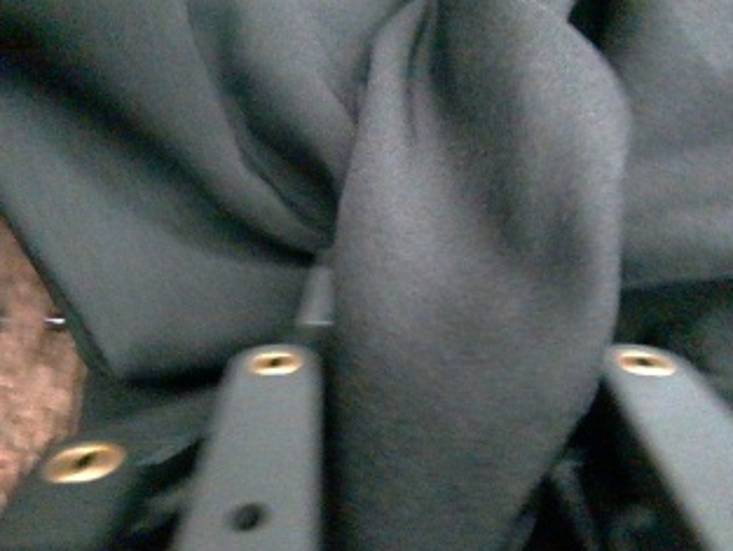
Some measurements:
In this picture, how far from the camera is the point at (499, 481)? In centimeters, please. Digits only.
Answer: 6.7
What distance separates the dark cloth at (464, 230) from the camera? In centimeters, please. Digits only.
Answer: 8.1
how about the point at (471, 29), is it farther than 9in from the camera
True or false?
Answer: false
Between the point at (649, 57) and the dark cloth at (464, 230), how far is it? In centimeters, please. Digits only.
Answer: 8.2
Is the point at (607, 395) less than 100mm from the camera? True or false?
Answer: true
